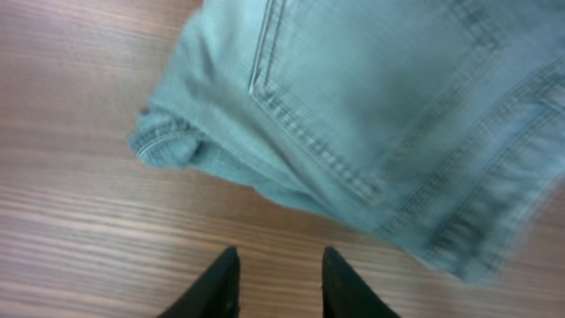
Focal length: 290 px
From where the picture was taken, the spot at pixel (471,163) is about 24cm away.
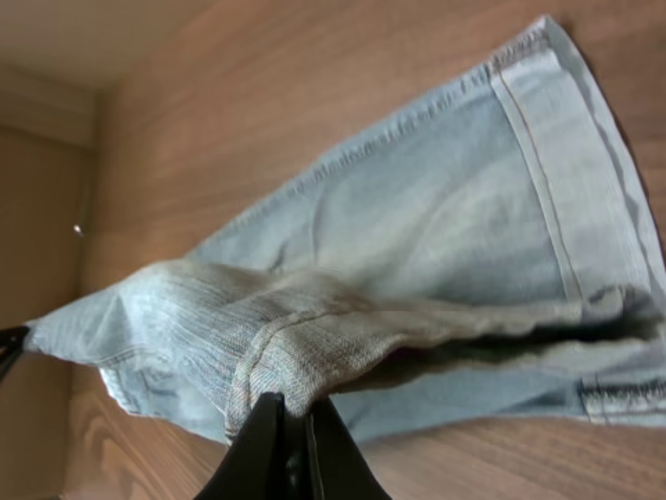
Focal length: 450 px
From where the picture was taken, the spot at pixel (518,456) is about 24cm away.
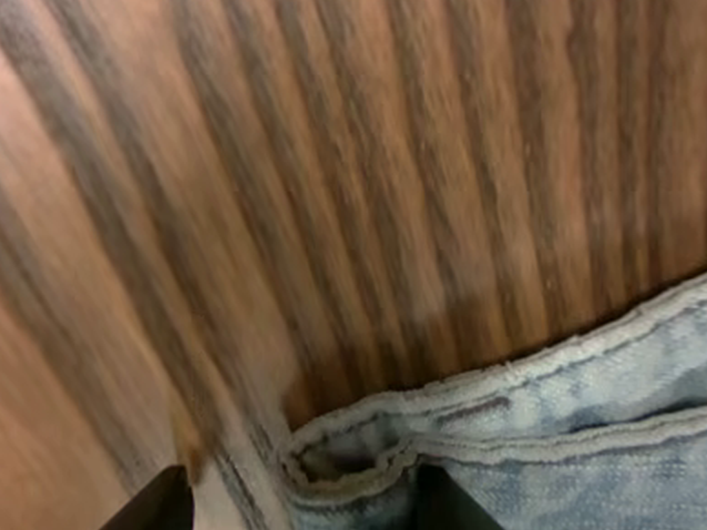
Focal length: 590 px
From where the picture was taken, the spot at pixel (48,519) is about 10cm away.
